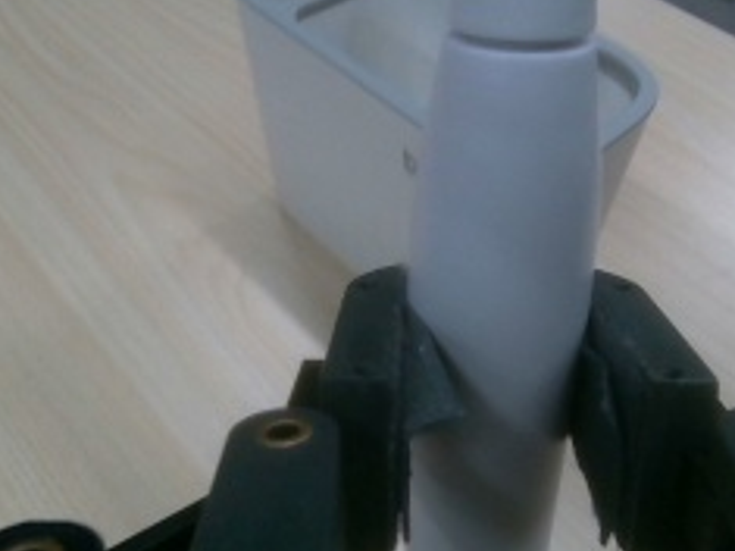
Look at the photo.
What's farther from the viewpoint: point [680, 104] or the holder at [358, 101]?
=> Point [680, 104].
What's the camera depth reading for point [527, 386]?
=> Roughly 8.8 cm.
How far back from the lens is point [264, 311]?
=> Roughly 29.4 cm.
What is the distance between the camera and point [136, 527]?
=> Roughly 24.1 cm.
